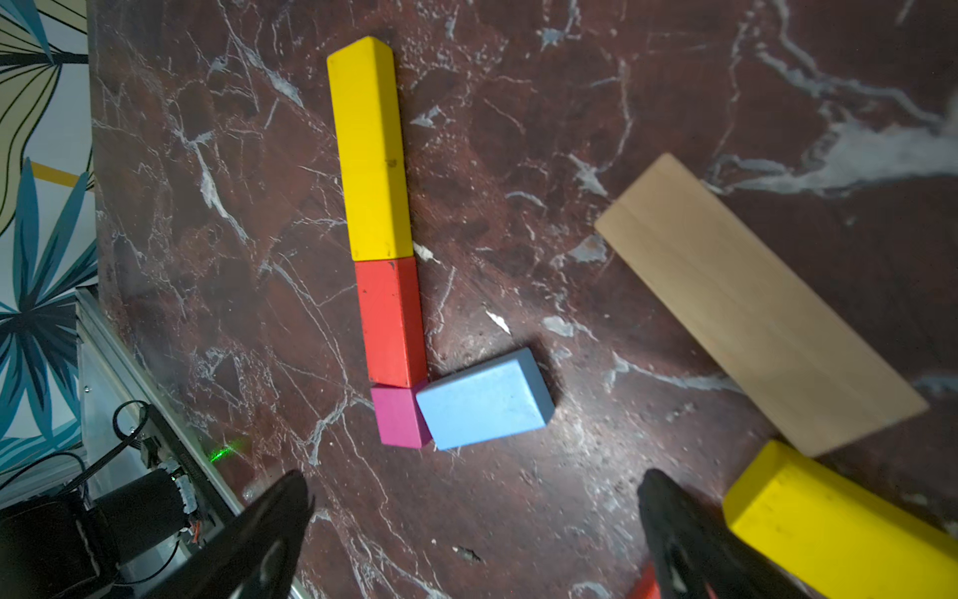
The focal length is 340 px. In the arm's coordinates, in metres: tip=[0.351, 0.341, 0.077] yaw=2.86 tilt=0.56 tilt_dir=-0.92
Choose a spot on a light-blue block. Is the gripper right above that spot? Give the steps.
Light-blue block: pixel (490, 402)
Spot straight below the gripper: (527, 410)
Offset right in the image: about -0.016 m
Offset up in the image: about -0.001 m
Image right, in the arm's axes = (cos(yaw), sin(yaw)) = (cos(2.86), sin(2.86)) = (-0.961, 0.278)
Image up, in the arm's axes = (-sin(yaw), cos(yaw)) = (-0.278, -0.961)
Move = offset right * image right + offset up * image up = -0.016 * (-0.961, 0.278) + (-0.001) * (-0.278, -0.961) = (0.016, -0.003) m
Goal = tip + move = (0.351, 0.341) + (0.016, -0.003) = (0.367, 0.338) m
Length of the move = sqrt(0.016^2 + (-0.003)^2) = 0.016 m
Lined up (within 0.02 m)? 0.016 < 0.02, so yes
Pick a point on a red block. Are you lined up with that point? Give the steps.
Red block: pixel (387, 281)
Spot straight below the gripper: (527, 410)
Offset right in the image: about -0.072 m
Offset up in the image: about 0.046 m
Image right, in the arm's axes = (cos(yaw), sin(yaw)) = (cos(2.86), sin(2.86)) = (-0.961, 0.278)
Image up, in the arm's axes = (-sin(yaw), cos(yaw)) = (-0.278, -0.961)
Move = offset right * image right + offset up * image up = -0.072 * (-0.961, 0.278) + 0.046 * (-0.278, -0.961) = (0.056, -0.064) m
Goal = tip + move = (0.351, 0.341) + (0.056, -0.064) = (0.407, 0.277) m
Length of the move = sqrt(0.056^2 + (-0.064)^2) = 0.085 m
Lined up (within 0.02 m)? 0.085 >= 0.02, so no
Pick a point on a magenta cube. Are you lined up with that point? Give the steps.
Magenta cube: pixel (404, 431)
Spot straight below the gripper: (527, 410)
Offset right in the image: about -0.066 m
Offset up in the image: about -0.027 m
Image right, in the arm's axes = (cos(yaw), sin(yaw)) = (cos(2.86), sin(2.86)) = (-0.961, 0.278)
Image up, in the arm's axes = (-sin(yaw), cos(yaw)) = (-0.278, -0.961)
Move = offset right * image right + offset up * image up = -0.066 * (-0.961, 0.278) + (-0.027) * (-0.278, -0.961) = (0.071, 0.008) m
Goal = tip + move = (0.351, 0.341) + (0.071, 0.008) = (0.422, 0.349) m
Length of the move = sqrt(0.071^2 + 0.008^2) = 0.071 m
Lined up (within 0.02 m)? 0.071 >= 0.02, so no
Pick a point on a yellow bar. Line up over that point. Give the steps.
Yellow bar: pixel (360, 67)
Spot straight below the gripper: (527, 410)
Offset right in the image: about -0.079 m
Offset up in the image: about 0.135 m
Image right, in the arm's axes = (cos(yaw), sin(yaw)) = (cos(2.86), sin(2.86)) = (-0.961, 0.278)
Image up, in the arm's axes = (-sin(yaw), cos(yaw)) = (-0.278, -0.961)
Move = offset right * image right + offset up * image up = -0.079 * (-0.961, 0.278) + 0.135 * (-0.278, -0.961) = (0.038, -0.152) m
Goal = tip + move = (0.351, 0.341) + (0.038, -0.152) = (0.389, 0.189) m
Length of the move = sqrt(0.038^2 + (-0.152)^2) = 0.157 m
Lined up to begin with (within 0.02 m)? 0.157 >= 0.02, so no
